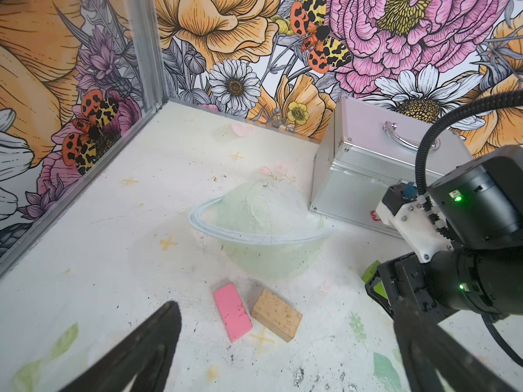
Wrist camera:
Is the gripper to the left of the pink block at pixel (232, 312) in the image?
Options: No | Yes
No
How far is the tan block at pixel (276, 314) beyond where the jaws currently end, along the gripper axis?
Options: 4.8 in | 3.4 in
4.8 in
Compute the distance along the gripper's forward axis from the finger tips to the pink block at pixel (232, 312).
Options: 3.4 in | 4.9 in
4.9 in
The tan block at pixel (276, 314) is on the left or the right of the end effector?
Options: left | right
left
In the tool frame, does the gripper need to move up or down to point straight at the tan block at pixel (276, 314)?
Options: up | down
down
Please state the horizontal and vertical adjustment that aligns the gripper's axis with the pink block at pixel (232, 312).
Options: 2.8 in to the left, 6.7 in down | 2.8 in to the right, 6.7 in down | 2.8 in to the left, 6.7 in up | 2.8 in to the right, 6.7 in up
2.8 in to the left, 6.7 in down
